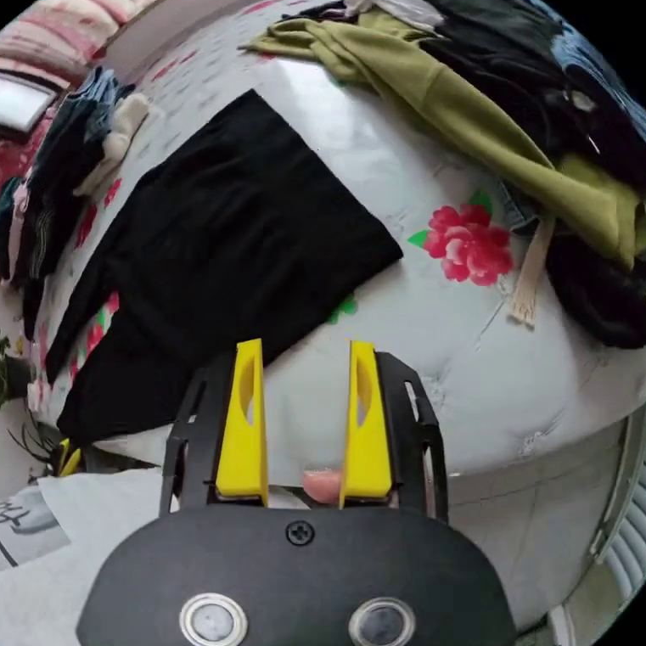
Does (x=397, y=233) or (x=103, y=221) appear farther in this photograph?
(x=103, y=221)

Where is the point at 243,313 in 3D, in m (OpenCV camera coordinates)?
(-0.074, -0.010, 0.213)

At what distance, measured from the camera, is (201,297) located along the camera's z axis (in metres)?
0.228

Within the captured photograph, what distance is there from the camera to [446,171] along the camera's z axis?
18.4 cm

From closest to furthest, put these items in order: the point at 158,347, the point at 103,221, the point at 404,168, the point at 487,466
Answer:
the point at 487,466, the point at 404,168, the point at 158,347, the point at 103,221

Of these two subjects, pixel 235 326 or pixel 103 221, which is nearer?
pixel 235 326

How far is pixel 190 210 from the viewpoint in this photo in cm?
24.6

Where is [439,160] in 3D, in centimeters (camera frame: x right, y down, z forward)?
(11.4, -15.5, 18.7)

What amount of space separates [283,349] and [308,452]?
93mm

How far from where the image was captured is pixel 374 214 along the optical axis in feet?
0.649

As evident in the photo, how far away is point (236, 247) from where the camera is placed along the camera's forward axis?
22.5 cm

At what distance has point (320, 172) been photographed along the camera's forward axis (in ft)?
0.678

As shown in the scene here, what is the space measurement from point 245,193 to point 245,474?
257 mm

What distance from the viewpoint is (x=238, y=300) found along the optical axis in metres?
0.217

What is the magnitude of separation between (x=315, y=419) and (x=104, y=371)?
35.3cm

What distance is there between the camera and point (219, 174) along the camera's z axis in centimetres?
24.2

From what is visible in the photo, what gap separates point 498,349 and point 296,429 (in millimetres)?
178

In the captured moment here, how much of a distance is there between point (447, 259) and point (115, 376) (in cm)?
44.0

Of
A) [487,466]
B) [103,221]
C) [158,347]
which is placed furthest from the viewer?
[103,221]

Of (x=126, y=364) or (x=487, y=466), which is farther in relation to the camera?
(x=126, y=364)

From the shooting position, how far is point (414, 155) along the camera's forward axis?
194mm

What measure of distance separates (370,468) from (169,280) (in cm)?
28.2

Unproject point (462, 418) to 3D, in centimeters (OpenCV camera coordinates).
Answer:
(10.8, 6.8, 15.6)
